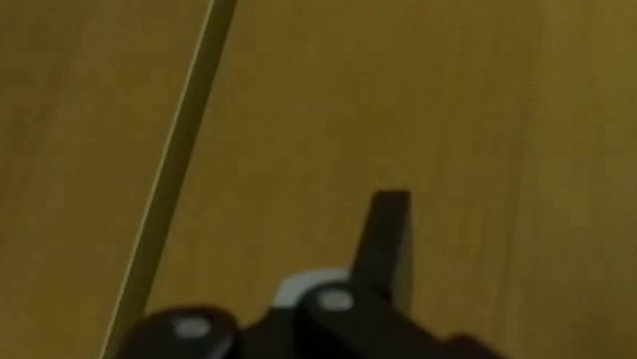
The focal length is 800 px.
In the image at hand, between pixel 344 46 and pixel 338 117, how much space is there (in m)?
0.028

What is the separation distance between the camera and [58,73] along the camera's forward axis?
0.400m

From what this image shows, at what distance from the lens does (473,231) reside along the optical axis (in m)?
0.216

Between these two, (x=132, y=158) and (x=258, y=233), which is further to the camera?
(x=132, y=158)

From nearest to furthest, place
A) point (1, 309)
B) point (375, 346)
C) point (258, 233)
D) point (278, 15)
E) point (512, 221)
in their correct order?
point (375, 346)
point (512, 221)
point (258, 233)
point (278, 15)
point (1, 309)

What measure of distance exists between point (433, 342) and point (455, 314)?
0.375 feet

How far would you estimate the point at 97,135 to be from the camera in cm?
35.7

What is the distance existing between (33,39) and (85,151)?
102mm

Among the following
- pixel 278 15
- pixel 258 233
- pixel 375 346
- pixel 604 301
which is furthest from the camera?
pixel 278 15

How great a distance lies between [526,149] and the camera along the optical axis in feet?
0.701

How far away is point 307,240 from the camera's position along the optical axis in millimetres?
256

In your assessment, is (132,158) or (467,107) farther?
(132,158)

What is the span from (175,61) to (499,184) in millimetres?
172

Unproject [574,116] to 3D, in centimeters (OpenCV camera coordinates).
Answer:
(6.8, -1.7, 20.7)

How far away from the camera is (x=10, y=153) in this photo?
39.9 cm

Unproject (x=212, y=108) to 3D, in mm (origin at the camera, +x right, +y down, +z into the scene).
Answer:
(-39, -27, 314)

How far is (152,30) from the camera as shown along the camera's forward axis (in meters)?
0.361

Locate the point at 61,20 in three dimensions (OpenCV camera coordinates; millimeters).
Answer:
(-122, -78, 418)

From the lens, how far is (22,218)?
369 mm

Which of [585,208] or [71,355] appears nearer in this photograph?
[585,208]

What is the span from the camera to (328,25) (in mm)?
287

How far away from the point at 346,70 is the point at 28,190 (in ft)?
0.563

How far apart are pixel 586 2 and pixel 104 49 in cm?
23.6
